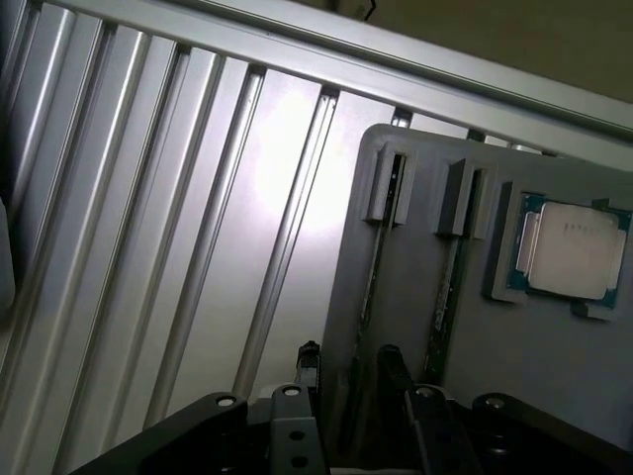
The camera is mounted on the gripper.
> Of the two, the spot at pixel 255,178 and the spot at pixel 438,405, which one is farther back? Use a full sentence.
Comparing the spot at pixel 255,178 with the spot at pixel 438,405, the object at greater depth is the spot at pixel 255,178.
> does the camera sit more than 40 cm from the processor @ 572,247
No.
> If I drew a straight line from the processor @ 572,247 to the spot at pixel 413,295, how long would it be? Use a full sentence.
The distance of the processor @ 572,247 from the spot at pixel 413,295 is about 7.6 cm.
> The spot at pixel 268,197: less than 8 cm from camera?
No.
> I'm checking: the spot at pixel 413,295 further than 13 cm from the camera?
Yes.
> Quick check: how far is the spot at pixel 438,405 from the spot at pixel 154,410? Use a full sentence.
The spot at pixel 438,405 and the spot at pixel 154,410 sit about 16.4 cm from each other.
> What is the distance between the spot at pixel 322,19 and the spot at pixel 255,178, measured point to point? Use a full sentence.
Going straight from the spot at pixel 322,19 to the spot at pixel 255,178 covers 8.8 cm.
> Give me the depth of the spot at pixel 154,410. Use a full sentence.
From the viewpoint of this photo, the spot at pixel 154,410 is 20.4 cm away.
